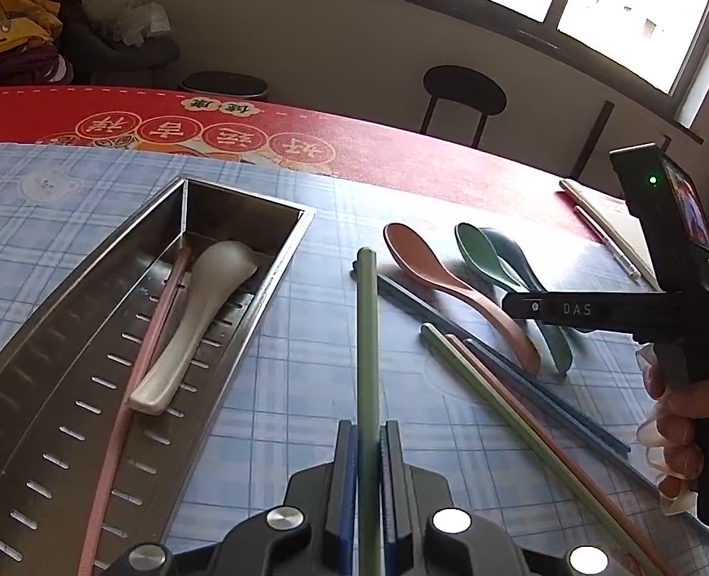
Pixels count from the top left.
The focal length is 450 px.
**Question:** Is the separation between the surface at [431, 47] and the camera under 0.8 meters? Reply YES or NO.
**Answer:** NO.

**Question:** So how far away from us is the surface at [473, 127] in this picture?
**Answer:** Maybe 1.276 meters.

**Question:** How far from the camera would you say the surface at [629, 298] is?
**Answer:** Maybe 0.186 meters.

